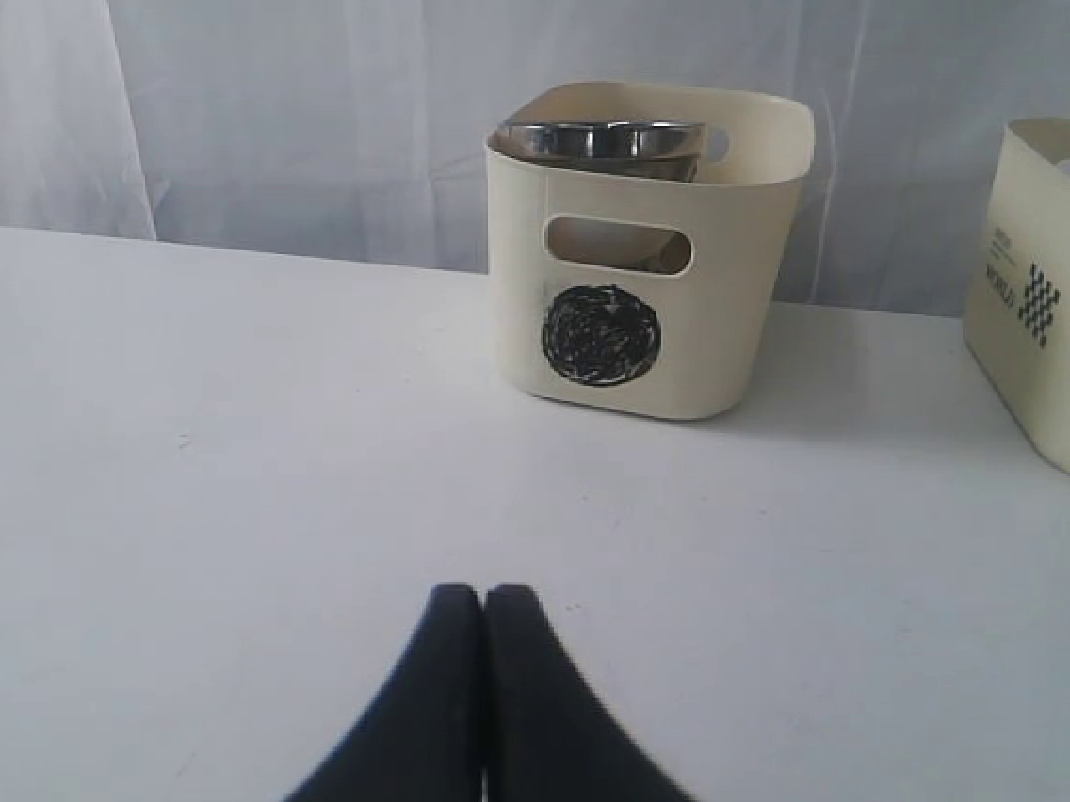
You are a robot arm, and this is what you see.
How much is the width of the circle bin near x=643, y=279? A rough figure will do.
18 cm
